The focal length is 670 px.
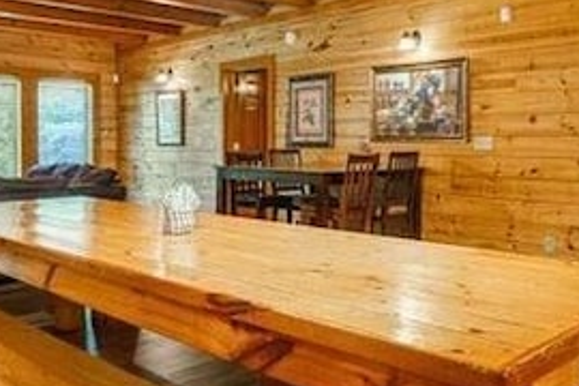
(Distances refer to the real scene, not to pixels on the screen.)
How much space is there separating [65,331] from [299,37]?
4.26m

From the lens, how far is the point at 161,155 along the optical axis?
8913 millimetres

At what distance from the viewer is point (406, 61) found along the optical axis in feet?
19.4

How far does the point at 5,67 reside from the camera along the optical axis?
27.8 ft

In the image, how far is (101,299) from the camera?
198cm

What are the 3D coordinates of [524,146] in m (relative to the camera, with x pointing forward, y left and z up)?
(5.18, -1.77, 0.36)

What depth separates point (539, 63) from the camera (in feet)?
16.6

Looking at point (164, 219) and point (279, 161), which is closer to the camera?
point (164, 219)

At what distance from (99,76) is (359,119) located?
15.3 ft

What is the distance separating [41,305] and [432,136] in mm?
3361

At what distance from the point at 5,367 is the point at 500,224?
4.12m

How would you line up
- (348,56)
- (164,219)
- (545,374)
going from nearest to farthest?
(545,374) → (164,219) → (348,56)

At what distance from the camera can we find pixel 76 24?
8.02m

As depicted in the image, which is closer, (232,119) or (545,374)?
(545,374)

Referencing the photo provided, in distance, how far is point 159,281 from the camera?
171 centimetres

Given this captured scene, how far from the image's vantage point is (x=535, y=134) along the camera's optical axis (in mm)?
5104

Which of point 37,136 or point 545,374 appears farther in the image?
point 37,136

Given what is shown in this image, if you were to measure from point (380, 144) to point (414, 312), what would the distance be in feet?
15.7

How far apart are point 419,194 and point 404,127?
0.61 meters

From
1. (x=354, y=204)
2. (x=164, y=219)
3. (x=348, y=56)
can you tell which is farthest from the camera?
(x=348, y=56)

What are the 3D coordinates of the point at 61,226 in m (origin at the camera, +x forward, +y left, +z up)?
(2.66, 0.91, -0.13)

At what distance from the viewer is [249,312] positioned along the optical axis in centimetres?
149

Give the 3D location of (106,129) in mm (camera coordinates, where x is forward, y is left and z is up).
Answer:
(9584, 2654, 925)
